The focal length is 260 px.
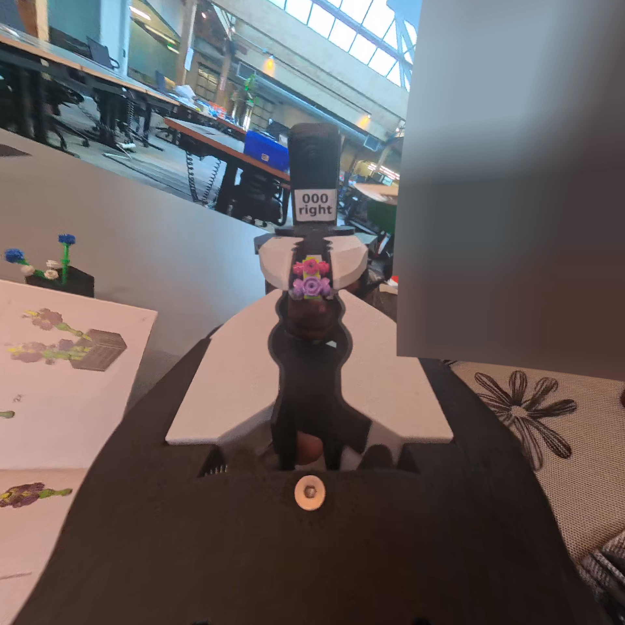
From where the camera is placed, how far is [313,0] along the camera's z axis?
4777mm

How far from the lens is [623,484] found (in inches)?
5.12

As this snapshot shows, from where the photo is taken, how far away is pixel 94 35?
13.791ft

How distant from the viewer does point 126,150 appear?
3485mm

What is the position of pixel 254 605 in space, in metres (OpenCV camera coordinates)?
(-0.008, 0.042, 0.038)

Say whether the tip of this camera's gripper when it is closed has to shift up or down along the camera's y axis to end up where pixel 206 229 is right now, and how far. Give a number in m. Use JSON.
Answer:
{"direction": "up", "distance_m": 0.162}

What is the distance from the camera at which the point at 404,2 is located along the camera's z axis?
277.5 centimetres

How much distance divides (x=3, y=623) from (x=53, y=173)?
62.1 cm

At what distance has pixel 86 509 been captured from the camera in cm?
5.1

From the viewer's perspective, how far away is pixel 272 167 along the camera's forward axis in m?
1.525

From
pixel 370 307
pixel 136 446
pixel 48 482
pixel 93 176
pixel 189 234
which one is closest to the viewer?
pixel 136 446

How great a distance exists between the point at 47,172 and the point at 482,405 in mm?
696

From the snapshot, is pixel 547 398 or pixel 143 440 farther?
pixel 547 398

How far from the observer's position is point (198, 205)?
2.099 ft

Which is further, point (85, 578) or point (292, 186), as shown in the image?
point (292, 186)

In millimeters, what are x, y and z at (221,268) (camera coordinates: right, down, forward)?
(-146, -72, 423)

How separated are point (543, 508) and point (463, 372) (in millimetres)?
183

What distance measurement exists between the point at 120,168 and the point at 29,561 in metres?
3.782

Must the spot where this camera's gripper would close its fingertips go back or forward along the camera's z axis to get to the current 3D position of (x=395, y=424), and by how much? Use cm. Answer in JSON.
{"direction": "back", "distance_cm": 7.8}

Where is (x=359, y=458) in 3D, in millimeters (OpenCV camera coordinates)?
(38, 117, 211)

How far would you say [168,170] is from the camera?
3583 mm

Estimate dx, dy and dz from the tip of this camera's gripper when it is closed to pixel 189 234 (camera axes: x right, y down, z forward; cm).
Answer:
(-22.6, -13.5, 34.0)

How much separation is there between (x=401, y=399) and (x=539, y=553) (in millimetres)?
35

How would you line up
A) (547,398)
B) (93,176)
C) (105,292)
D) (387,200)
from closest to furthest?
(547,398)
(105,292)
(93,176)
(387,200)

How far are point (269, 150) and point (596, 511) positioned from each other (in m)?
1.786

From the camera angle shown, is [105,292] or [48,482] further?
[105,292]

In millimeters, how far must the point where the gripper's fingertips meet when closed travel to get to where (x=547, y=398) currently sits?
166
